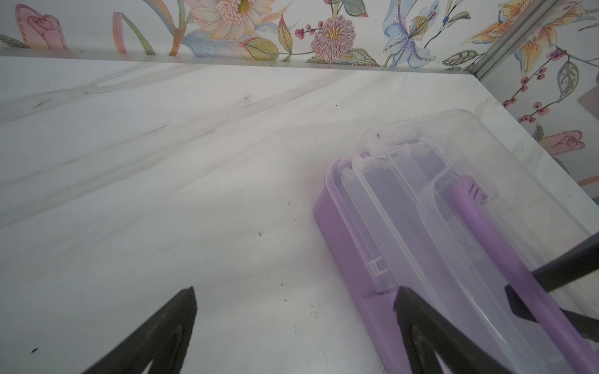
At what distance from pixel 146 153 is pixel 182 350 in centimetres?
22.7

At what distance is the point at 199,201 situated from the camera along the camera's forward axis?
232 mm

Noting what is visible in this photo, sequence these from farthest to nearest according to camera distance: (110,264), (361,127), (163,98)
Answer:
(361,127) > (163,98) > (110,264)

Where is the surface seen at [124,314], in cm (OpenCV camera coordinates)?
(-14.1, 10.3, 17.3)

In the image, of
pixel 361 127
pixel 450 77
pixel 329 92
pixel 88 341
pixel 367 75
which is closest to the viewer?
pixel 88 341

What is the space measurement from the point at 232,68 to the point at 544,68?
27.46 inches

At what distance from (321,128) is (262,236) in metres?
0.185

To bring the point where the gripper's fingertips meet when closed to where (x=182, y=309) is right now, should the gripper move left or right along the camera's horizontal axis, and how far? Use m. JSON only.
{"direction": "left", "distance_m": 0.046}

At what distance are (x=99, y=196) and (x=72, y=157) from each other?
58 mm

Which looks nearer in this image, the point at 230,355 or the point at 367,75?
the point at 230,355

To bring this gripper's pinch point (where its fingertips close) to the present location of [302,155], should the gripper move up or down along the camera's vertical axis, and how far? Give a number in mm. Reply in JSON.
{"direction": "up", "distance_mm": 86}

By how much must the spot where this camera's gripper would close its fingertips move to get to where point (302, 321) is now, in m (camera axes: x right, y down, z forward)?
(0.007, 0.072, 0.103)

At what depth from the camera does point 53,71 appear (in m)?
0.273

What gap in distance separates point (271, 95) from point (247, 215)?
19.7 cm

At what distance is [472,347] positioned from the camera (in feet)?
0.202

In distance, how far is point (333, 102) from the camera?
14.41 inches

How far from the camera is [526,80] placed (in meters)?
0.516

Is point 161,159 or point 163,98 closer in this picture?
point 161,159

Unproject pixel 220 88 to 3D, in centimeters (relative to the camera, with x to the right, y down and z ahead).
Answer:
(-11.8, -13.5, 32.4)

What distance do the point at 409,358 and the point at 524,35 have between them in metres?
0.761

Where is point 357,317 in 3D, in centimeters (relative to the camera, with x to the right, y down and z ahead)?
(6.1, 12.6, 20.8)

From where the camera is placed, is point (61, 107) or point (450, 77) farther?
point (450, 77)

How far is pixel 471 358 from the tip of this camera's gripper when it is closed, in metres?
0.061

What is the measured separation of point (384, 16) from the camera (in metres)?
0.406

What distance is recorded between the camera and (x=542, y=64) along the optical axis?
1.595ft

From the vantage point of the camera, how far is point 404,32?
1.460ft

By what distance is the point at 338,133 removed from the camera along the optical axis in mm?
331
